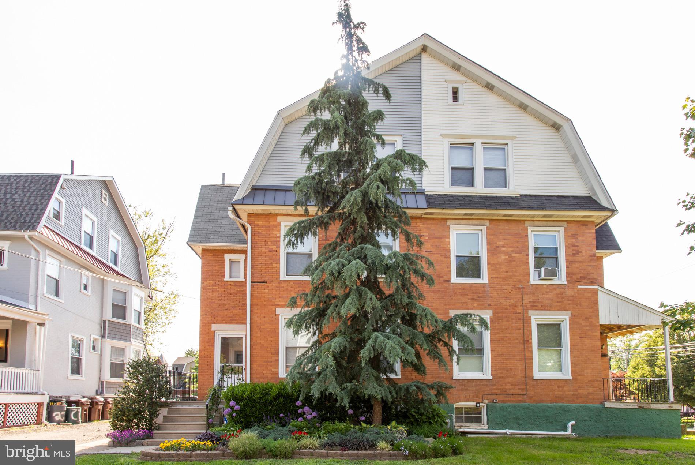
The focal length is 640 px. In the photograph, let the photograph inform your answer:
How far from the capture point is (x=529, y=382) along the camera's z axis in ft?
53.2

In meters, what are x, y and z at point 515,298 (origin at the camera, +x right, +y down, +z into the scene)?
(4.35, 1.71, 16.62)

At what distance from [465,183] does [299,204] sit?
5713 mm

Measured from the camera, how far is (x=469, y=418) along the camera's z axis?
634 inches

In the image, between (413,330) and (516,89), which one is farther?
(516,89)

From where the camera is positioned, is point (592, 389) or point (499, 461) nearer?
point (499, 461)

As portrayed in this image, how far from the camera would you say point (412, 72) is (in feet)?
59.4

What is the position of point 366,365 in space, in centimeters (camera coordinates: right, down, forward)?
(37, 261, 1262)

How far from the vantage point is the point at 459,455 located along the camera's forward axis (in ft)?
39.2

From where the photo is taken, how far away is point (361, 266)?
1212 cm

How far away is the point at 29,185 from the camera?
848 inches

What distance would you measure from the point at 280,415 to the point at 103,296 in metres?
14.4

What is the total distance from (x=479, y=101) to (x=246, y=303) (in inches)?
335

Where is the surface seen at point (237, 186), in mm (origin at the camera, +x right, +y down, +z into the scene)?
(-3613, -1508, 21172)

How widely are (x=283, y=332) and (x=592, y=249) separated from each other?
8.40 m

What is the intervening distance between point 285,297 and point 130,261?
49.6ft

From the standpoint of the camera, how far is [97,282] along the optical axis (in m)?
24.9

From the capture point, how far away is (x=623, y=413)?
52.5 feet

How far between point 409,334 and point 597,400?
6.67 metres

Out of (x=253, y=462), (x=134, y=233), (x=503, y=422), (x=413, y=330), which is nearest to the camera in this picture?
(x=253, y=462)

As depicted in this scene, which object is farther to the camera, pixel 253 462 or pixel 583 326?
pixel 583 326

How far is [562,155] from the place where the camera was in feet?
58.1

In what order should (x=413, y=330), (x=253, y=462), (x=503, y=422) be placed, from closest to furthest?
(x=253, y=462)
(x=413, y=330)
(x=503, y=422)
